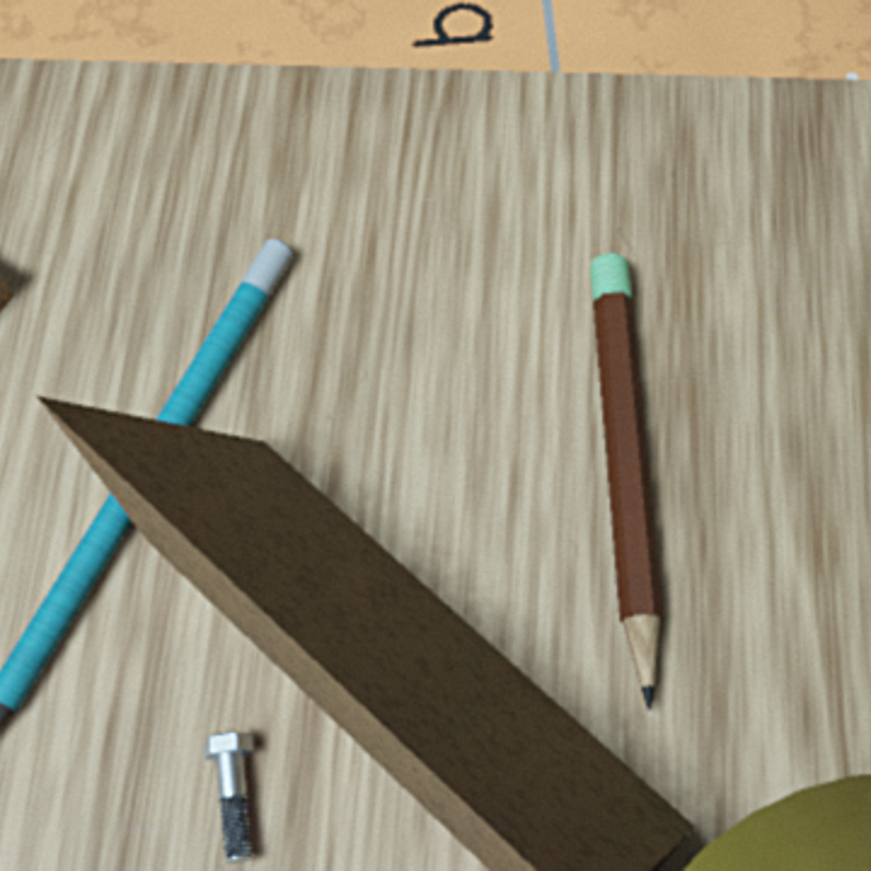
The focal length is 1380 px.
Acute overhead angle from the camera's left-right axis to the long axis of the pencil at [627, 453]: 89°
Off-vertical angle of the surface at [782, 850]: 26°
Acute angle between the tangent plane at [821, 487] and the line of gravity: 90°
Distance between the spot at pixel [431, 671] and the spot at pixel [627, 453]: 80 mm
